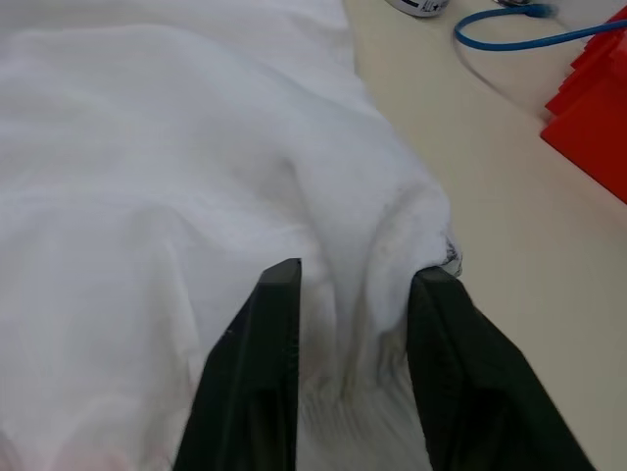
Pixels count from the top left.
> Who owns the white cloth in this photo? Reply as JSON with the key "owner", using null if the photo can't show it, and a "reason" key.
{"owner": null, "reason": "The photo can't show who owns the cloth."}
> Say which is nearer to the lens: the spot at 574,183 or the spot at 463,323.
the spot at 463,323
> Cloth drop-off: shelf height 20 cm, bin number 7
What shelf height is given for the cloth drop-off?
20 cm
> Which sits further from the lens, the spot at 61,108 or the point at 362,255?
the spot at 61,108
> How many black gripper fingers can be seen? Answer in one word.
Two
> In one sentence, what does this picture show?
A black two-fingered gripper is at a bunched-up white cloth on a pale surface, with a blue cord and a red object near the top right.
